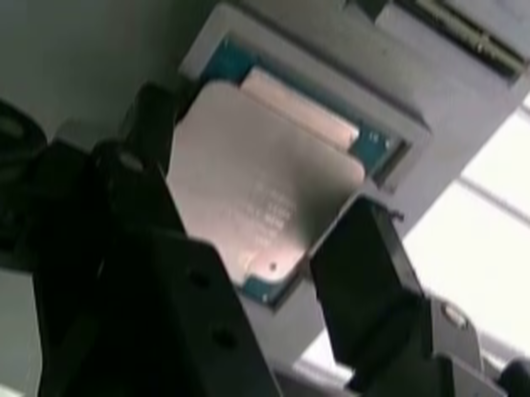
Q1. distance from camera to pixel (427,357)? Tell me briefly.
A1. Close to 10.7 centimeters.

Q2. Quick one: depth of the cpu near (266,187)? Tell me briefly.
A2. Close to 15.3 centimeters.

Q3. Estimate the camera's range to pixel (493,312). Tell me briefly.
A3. Its depth is about 20.0 centimeters.

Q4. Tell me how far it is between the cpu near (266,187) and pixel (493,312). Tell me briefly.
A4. The distance is about 9.0 centimeters.

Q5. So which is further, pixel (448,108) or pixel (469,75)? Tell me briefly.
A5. Probably pixel (448,108).

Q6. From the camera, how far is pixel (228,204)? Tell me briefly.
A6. Looks like 15.3 centimeters.

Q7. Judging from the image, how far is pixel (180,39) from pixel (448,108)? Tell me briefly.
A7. 6.5 centimeters

